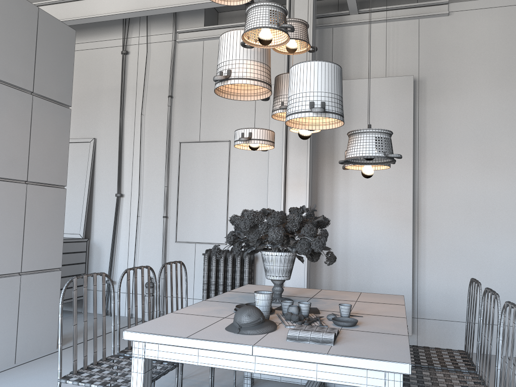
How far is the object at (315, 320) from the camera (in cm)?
228.7
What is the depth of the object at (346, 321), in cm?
227.7
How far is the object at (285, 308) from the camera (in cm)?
242.9
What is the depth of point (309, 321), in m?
2.299
